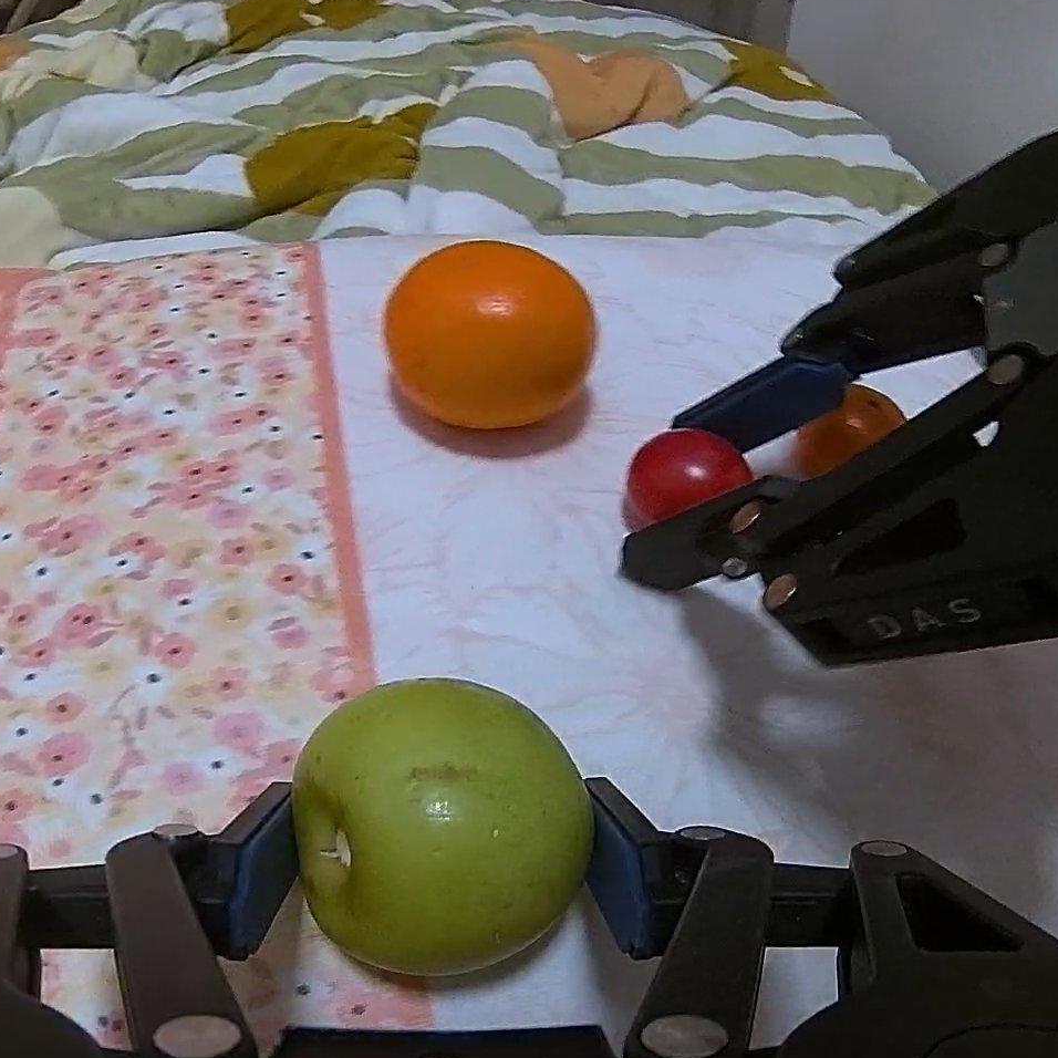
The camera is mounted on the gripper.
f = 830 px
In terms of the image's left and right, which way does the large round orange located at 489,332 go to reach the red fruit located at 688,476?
right
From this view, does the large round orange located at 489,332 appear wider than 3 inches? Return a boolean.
false
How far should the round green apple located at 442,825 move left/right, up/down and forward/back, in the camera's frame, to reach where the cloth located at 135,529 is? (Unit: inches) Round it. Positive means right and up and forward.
-3, 2, 3
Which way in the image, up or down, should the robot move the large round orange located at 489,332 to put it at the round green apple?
down
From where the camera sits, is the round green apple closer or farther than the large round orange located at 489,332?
closer
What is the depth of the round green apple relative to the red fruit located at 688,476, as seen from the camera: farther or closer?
closer
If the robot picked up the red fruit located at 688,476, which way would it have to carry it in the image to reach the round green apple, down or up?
down
